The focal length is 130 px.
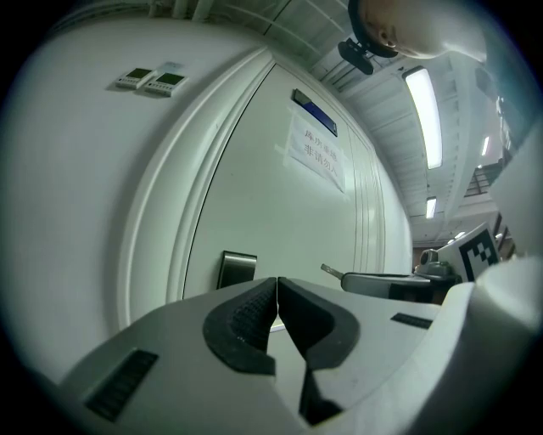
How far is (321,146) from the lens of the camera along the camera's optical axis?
0.45 m

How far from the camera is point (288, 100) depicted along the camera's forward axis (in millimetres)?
399

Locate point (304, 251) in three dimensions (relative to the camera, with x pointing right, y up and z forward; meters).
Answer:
(0.082, -0.095, 0.333)

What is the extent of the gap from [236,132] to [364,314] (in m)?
0.37

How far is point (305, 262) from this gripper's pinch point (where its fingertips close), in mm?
244

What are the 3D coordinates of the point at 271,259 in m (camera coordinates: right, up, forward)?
(-0.006, -0.098, 0.279)

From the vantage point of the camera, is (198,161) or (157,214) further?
(198,161)

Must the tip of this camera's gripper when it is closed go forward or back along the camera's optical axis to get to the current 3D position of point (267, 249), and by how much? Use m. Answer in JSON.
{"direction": "forward", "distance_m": 0.169}

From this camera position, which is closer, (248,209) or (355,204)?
(248,209)

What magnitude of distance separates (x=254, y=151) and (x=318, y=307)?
322 mm

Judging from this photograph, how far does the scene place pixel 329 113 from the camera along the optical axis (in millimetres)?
576

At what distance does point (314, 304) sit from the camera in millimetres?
64

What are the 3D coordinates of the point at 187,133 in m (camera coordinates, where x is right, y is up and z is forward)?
(-0.165, 0.156, 0.192)

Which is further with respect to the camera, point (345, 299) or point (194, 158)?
point (194, 158)

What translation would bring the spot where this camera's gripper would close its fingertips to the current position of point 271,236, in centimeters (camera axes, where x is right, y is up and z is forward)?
(-1.2, 0.6, 17.9)

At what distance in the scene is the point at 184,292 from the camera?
0.18 meters

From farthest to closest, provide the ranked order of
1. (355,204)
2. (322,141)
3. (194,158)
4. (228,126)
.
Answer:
(355,204)
(322,141)
(228,126)
(194,158)

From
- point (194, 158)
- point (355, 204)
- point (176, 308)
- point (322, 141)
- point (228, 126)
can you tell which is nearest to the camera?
point (176, 308)

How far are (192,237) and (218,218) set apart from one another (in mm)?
59

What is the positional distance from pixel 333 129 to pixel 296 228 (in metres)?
0.57

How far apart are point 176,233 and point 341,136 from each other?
2.664 ft

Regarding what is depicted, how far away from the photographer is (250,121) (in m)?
0.30

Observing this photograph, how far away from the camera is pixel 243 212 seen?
0.26 meters

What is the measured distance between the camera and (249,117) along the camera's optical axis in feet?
0.98

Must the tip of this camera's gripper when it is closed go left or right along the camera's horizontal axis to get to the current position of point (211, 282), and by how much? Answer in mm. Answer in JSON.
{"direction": "left", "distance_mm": 123}

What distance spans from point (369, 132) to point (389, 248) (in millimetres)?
1321

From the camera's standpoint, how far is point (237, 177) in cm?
26.5
